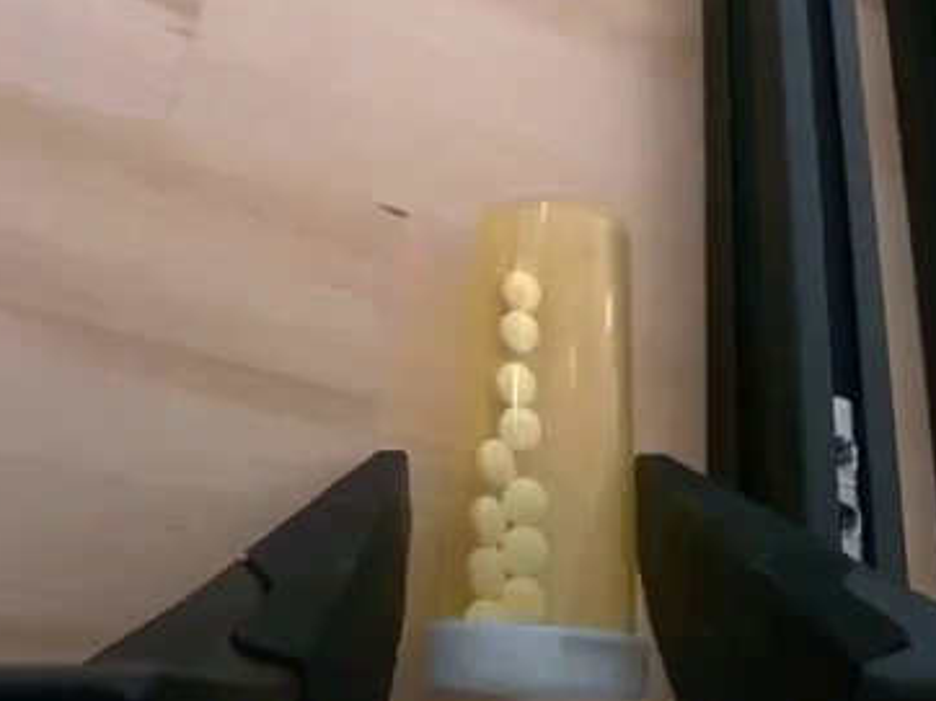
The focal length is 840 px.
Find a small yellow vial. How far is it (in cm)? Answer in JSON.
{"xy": [533, 629], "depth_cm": 8.9}
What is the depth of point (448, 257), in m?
0.122
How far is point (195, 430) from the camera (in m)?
0.100
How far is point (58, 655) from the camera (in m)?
0.088
